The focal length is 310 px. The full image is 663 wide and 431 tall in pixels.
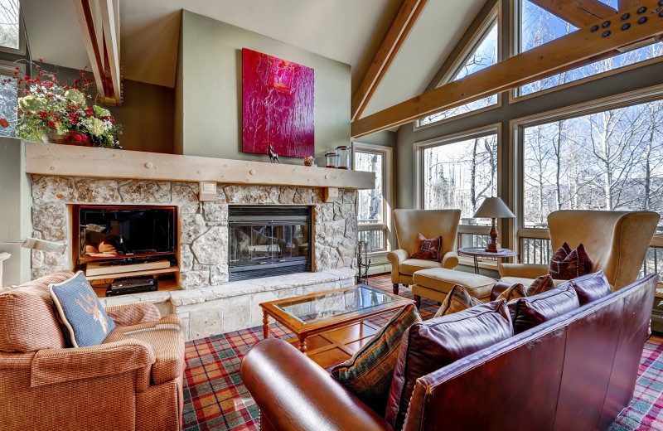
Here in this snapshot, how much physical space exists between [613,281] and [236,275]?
3401mm

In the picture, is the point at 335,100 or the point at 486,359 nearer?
the point at 486,359

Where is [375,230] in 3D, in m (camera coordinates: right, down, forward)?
(0.76, 0.27, 5.39)

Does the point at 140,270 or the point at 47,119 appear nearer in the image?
the point at 47,119

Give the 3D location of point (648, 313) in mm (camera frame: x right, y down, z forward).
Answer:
(1702, 527, 1646)

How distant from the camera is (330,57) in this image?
3893 mm

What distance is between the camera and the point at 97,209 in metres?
2.76

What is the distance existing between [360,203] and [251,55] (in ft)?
9.23

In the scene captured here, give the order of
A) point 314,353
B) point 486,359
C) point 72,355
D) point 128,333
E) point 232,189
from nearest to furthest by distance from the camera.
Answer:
point 486,359
point 72,355
point 128,333
point 314,353
point 232,189

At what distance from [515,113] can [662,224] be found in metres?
1.92

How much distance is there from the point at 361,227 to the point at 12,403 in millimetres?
4367

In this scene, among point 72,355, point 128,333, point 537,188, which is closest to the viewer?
point 72,355

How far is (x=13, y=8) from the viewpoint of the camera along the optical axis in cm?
282

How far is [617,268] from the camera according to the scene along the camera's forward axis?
2.52m

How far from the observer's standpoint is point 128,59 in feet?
10.9

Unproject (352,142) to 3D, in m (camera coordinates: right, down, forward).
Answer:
(0.35, -1.20, 5.02)

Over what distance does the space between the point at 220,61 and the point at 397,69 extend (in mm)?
2544

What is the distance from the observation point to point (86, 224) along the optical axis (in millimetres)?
2750

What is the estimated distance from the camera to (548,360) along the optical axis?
941 mm

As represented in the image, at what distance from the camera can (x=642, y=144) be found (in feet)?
10.1

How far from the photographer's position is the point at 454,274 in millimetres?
3211

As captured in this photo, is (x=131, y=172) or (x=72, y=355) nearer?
(x=72, y=355)

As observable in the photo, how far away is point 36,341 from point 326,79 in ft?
11.8
